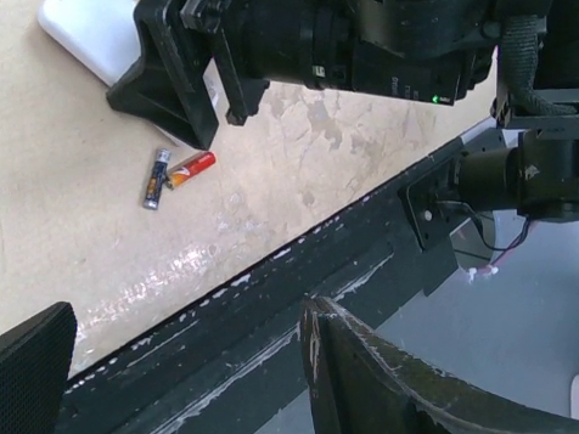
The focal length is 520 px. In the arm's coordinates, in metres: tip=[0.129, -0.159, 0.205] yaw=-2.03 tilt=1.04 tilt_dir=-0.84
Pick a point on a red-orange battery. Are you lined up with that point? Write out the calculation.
Red-orange battery: at (180, 175)
Where the gripper would land if it went straight down: (27, 282)
Gap right in the picture ≈ 0.099 m
Gap up in the picture ≈ 0.073 m
Picture right, in the arm's axes = (cos(yaw), sin(yaw)) = (cos(-2.03), sin(-2.03)) = (-0.443, -0.896)
Picture up, in the arm's axes = (-sin(yaw), cos(yaw)) = (0.896, -0.443)
Move = gap right * picture right + gap up * picture up = 0.099 * (-0.443, -0.896) + 0.073 * (0.896, -0.443) = (0.022, -0.121) m
Goal = tip + move = (0.129, -0.159) + (0.022, -0.121) = (0.151, -0.280) m
Distance to move = sqrt(0.022^2 + (-0.121)^2) = 0.123 m
Lined up (within 0.02 m)? 0.123 >= 0.02, so no
